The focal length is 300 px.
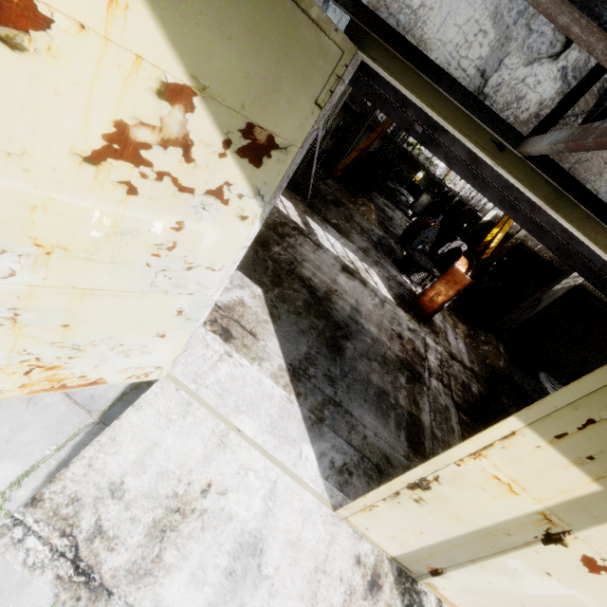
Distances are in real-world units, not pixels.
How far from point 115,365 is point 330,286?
6.11 metres

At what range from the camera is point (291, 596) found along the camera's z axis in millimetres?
3232

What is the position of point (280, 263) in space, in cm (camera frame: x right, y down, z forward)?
(-60, -104, 782)

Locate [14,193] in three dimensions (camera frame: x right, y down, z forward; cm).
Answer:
(-159, -60, 167)

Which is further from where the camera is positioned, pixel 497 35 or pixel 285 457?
pixel 285 457

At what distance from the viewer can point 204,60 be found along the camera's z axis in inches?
63.5

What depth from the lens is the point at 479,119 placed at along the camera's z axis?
1.85 metres

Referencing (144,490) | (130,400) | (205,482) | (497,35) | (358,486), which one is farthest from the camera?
(358,486)

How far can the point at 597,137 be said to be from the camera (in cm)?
103

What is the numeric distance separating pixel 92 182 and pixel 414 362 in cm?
810

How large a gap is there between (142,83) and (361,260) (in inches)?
421

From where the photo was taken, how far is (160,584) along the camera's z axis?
9.25 feet

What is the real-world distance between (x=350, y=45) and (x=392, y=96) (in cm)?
61

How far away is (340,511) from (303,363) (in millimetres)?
2380

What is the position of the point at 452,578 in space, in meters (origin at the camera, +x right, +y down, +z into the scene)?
(1.82, 3.34, 3.70)

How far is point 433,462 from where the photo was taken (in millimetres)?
3086

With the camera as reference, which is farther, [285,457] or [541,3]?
[285,457]

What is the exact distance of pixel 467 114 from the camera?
1913 mm

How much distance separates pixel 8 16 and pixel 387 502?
469cm

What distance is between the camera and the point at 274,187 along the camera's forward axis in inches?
95.9

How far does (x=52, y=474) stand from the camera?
2.99 metres

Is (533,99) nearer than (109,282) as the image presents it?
Yes

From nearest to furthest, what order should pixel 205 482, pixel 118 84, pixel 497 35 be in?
pixel 118 84, pixel 497 35, pixel 205 482
